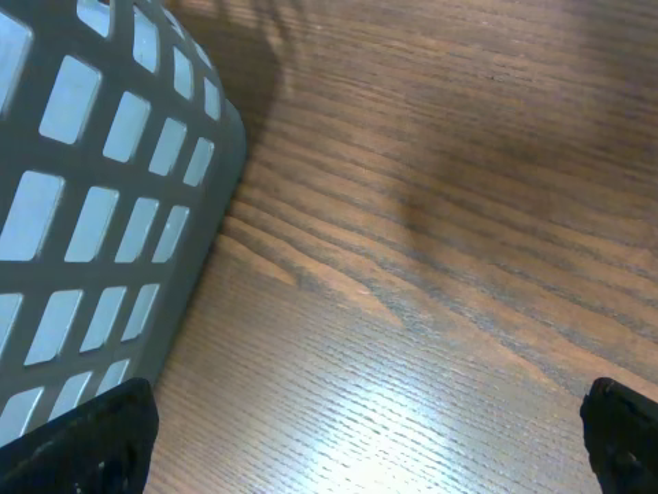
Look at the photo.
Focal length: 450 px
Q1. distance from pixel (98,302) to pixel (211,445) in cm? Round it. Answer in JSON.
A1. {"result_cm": 11}

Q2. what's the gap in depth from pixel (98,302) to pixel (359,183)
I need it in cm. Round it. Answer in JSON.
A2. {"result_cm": 6}

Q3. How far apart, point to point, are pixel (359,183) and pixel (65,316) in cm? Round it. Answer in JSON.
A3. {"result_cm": 14}

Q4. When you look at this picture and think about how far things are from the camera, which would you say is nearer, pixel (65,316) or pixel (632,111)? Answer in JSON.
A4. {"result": "pixel (65,316)"}

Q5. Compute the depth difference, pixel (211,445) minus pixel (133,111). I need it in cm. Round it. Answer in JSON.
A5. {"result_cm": 9}

